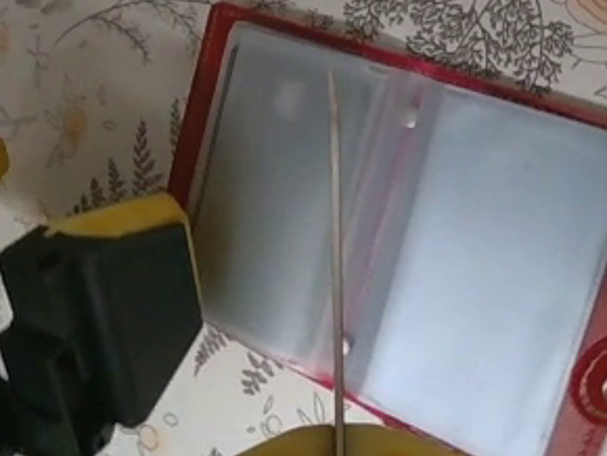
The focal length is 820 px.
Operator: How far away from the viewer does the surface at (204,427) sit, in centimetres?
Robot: 29.1 centimetres
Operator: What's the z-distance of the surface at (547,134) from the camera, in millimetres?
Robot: 215 millimetres
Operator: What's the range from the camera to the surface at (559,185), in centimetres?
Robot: 21.4 centimetres
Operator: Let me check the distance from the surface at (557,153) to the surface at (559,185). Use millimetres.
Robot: 8 millimetres
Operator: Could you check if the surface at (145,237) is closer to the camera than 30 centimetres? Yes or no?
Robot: yes
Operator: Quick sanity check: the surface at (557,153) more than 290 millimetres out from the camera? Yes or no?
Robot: no
